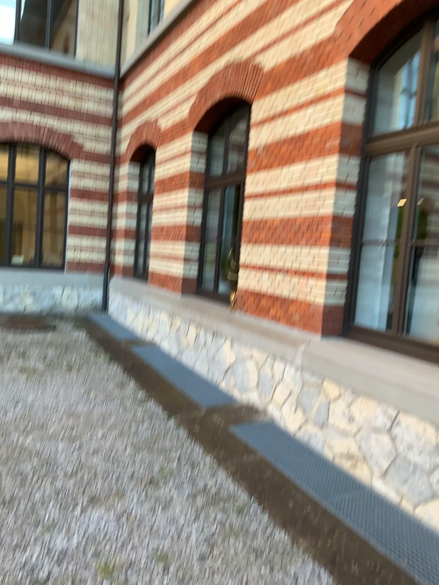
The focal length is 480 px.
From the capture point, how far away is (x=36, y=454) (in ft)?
11.3

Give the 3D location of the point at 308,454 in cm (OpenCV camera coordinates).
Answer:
(69, 130, 373)

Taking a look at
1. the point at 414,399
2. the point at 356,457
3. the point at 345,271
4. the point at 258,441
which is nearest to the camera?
the point at 414,399

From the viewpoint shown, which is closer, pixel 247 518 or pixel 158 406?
pixel 247 518

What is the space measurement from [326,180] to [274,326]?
4.90 feet

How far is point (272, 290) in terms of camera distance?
16.0 feet

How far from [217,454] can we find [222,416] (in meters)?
0.73

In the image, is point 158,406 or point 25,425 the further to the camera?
point 158,406

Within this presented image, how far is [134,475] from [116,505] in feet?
1.24

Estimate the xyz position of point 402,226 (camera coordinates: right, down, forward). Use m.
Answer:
(1.43, -0.47, 3.77)

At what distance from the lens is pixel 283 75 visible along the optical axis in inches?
190

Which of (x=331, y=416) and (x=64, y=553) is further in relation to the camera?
(x=331, y=416)

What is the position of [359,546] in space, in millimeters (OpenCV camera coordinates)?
(767, 1423, 2645)

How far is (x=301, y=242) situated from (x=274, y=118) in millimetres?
1369

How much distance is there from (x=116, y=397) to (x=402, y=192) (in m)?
3.17

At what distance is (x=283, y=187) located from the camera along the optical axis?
15.6 feet

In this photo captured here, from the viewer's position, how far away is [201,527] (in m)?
2.75

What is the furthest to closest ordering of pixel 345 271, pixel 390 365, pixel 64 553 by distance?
1. pixel 345 271
2. pixel 390 365
3. pixel 64 553

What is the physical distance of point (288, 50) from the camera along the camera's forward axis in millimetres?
4773

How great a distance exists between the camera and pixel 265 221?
4996 mm

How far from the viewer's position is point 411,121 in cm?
372

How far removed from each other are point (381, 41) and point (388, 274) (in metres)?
1.91

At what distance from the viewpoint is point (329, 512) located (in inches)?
117
